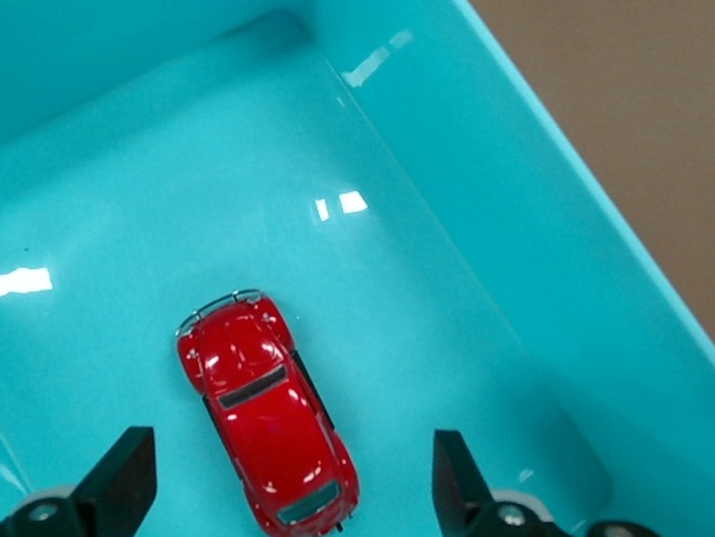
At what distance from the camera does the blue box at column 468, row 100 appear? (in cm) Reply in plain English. Depth: 19.9 cm.
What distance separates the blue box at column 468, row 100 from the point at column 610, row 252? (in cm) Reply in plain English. Straight line: 7.4 cm.
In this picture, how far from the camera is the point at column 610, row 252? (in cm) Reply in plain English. Somewhere near 18.1 cm.
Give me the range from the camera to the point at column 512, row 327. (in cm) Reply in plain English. 26.4 cm from the camera.
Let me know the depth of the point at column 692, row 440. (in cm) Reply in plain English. Depth: 19.8 cm.
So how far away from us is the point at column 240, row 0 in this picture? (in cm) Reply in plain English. Roughly 24.9 cm from the viewpoint.
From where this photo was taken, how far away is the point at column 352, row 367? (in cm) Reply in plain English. Somewhere near 25.1 cm.
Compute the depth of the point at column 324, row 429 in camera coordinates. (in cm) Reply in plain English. 21.7 cm, roughly.
